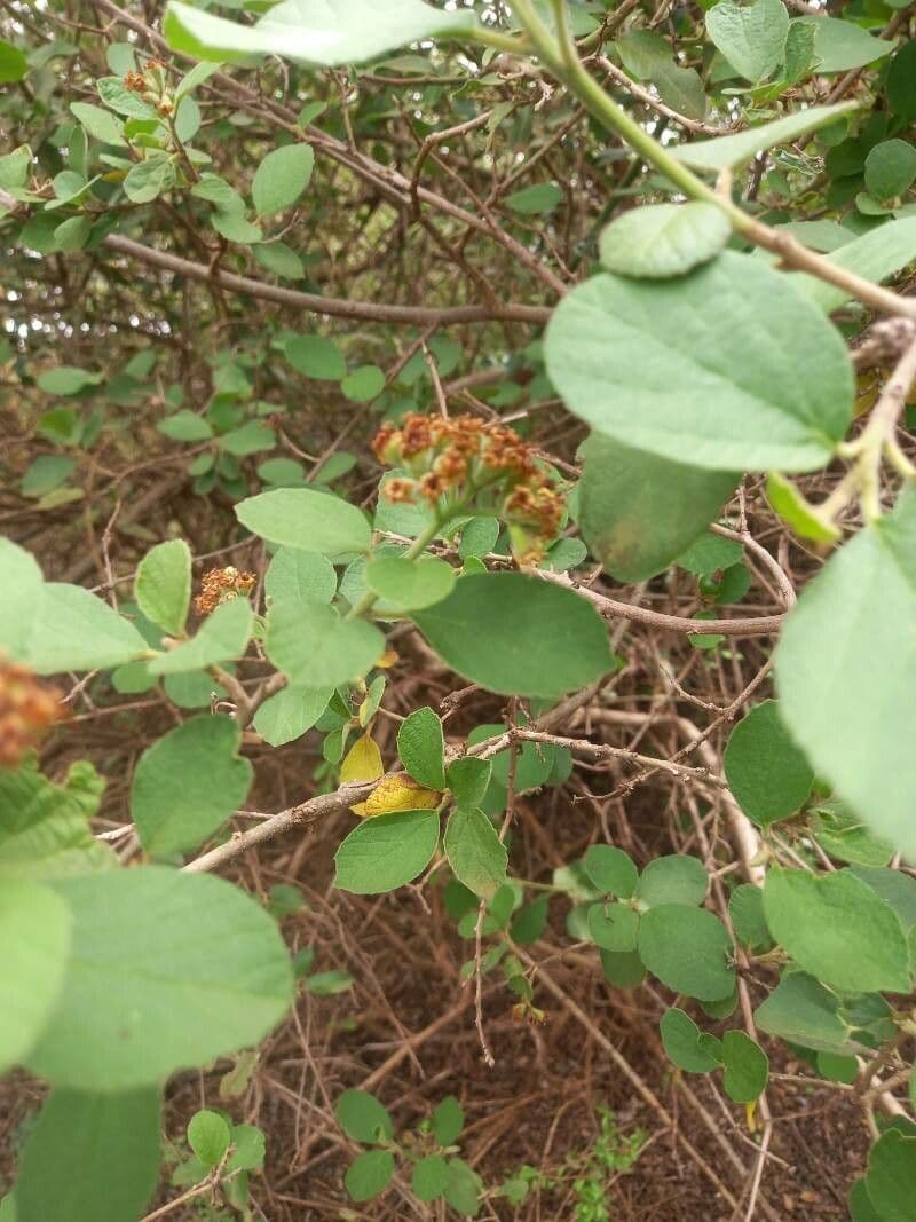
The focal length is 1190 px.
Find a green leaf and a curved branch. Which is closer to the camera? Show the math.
Green leaf: at (702, 376), depth ≈ 20.5 cm
Curved branch: at (328, 304), depth ≈ 54.1 cm
Depths: 20.5 < 54.1
Closer to the camera: green leaf
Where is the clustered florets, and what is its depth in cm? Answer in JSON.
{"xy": [473, 470], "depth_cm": 22.7}
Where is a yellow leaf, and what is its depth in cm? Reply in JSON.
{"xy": [397, 798], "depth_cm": 30.7}
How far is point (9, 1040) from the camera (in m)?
0.166
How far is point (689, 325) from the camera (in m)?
0.207
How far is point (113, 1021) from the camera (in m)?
0.184
